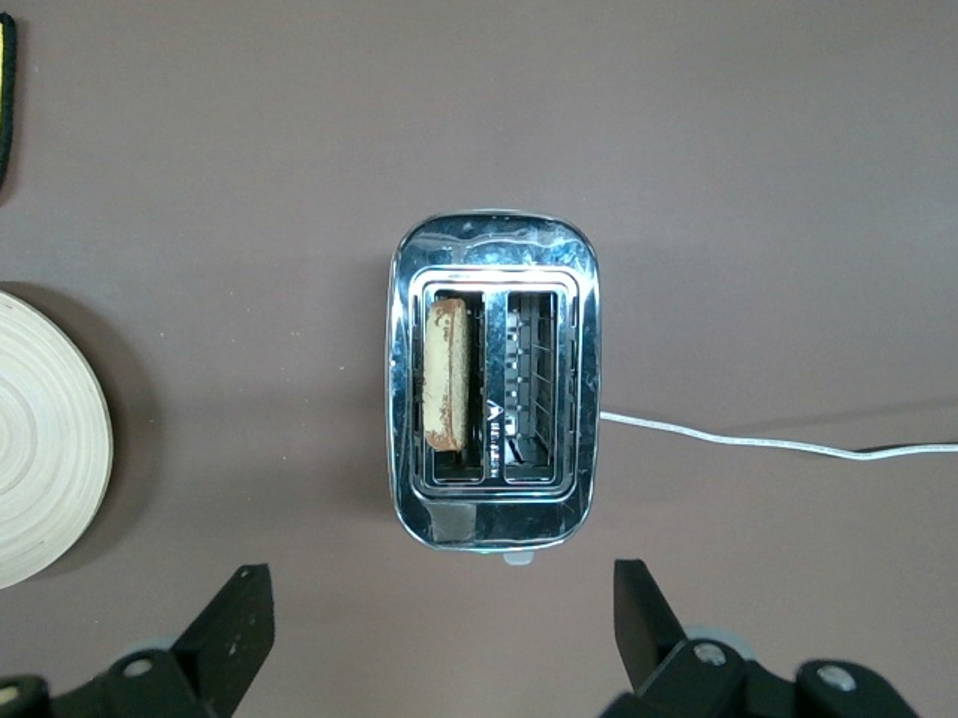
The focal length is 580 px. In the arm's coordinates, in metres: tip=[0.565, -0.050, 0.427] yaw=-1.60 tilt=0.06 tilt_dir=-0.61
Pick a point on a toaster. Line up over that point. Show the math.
Toaster: at (496, 283)
Where the gripper would land: (452, 427)
Error right in the picture: about 0.032 m
Error up in the picture: about 0.099 m
Picture right, in the arm's axes = (cos(yaw), sin(yaw)) = (cos(-1.60), sin(-1.60)) = (-0.029, -1.000)
Picture up, in the arm's axes = (-sin(yaw), cos(yaw)) = (1.000, -0.029)
Move = error right * picture right + error up * picture up = 0.032 * (-0.029, -1.000) + 0.099 * (1.000, -0.029) = (0.098, -0.035) m
Goal = tip + move = (0.565, -0.050) + (0.098, -0.035) = (0.663, -0.085) m
Length of the move = sqrt(0.098^2 + (-0.035)^2) = 0.104 m
Lined up already (within 0.02 m)? 0.104 >= 0.02, so no
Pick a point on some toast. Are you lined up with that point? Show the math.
Toast: at (446, 376)
Where the gripper would land: (452, 427)
Error right in the picture: about -0.003 m
Error up in the picture: about 0.035 m
Picture right, in the arm's axes = (cos(yaw), sin(yaw)) = (cos(-1.60), sin(-1.60)) = (-0.029, -1.000)
Picture up, in the arm's axes = (-sin(yaw), cos(yaw)) = (1.000, -0.029)
Move = error right * picture right + error up * picture up = -0.003 * (-0.029, -1.000) + 0.035 * (1.000, -0.029) = (0.035, 0.002) m
Goal = tip + move = (0.565, -0.050) + (0.035, 0.002) = (0.600, -0.048) m
Length of the move = sqrt(0.035^2 + 0.002^2) = 0.035 m
Lined up (within 0.02 m)? 0.035 >= 0.02, so no
